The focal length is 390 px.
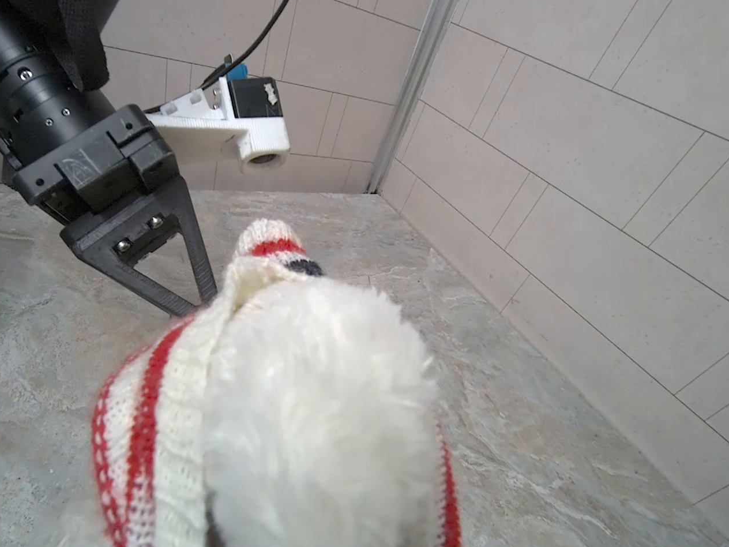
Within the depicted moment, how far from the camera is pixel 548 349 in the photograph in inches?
26.56

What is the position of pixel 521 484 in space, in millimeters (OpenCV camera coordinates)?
(167, 217, 443)

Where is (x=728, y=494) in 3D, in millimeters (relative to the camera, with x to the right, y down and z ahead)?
(433, 250, 525)

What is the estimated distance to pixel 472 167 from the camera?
2.513ft

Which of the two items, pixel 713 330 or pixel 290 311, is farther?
pixel 713 330

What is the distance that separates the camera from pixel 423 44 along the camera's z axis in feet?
2.636

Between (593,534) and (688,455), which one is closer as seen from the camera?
(593,534)

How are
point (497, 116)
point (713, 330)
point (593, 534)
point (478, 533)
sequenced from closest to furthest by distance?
point (478, 533) < point (593, 534) < point (713, 330) < point (497, 116)

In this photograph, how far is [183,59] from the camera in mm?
593

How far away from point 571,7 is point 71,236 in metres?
0.720

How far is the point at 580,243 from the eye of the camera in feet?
2.088

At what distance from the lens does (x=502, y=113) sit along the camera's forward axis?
717 millimetres

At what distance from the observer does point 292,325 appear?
6.6 cm

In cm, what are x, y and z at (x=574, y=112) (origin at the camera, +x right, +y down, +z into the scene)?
(30.3, -22.1, 63.5)

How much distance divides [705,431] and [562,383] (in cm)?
15.5

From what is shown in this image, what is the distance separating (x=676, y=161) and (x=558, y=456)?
1.225ft

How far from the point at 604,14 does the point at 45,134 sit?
2.277 feet

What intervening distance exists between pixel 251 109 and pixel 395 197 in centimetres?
70.4

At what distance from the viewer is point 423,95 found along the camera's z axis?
84.3 cm

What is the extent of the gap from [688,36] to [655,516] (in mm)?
532

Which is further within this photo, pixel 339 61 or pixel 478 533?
pixel 339 61

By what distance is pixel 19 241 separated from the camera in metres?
0.417

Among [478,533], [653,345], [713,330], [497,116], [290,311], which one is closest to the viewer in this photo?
[290,311]
